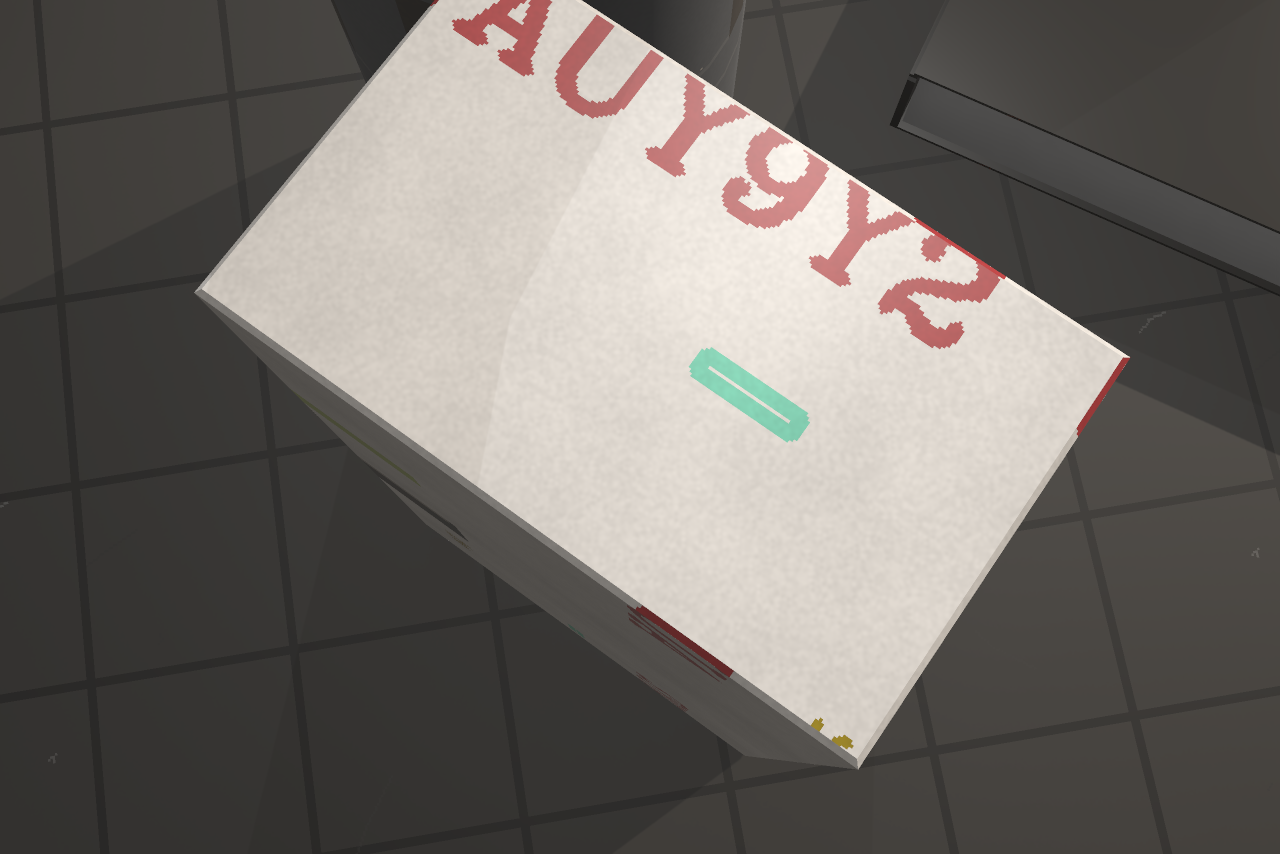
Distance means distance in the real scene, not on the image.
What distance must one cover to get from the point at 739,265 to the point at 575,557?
39 mm

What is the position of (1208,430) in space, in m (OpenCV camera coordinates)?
(0.137, 0.001, 0.335)

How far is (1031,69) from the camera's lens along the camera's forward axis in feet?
1.065

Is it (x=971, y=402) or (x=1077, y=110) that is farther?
(x=1077, y=110)

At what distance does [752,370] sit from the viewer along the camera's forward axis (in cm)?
15.8

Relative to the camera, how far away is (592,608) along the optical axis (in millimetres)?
200

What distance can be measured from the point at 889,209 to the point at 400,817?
0.209 m

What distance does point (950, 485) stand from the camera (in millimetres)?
155

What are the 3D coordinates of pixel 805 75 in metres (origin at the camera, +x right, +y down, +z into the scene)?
(0.042, -0.090, 0.356)

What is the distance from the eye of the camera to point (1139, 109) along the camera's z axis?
32.2 centimetres

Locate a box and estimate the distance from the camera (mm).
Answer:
(662, 367), 158 mm

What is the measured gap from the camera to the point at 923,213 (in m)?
0.348

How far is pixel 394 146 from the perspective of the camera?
0.164 m

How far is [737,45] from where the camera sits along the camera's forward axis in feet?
0.863

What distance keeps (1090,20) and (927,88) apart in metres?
0.040

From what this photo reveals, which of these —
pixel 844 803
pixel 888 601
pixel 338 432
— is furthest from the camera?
pixel 844 803

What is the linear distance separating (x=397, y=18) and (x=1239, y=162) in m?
0.206

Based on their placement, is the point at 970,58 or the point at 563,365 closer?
the point at 563,365
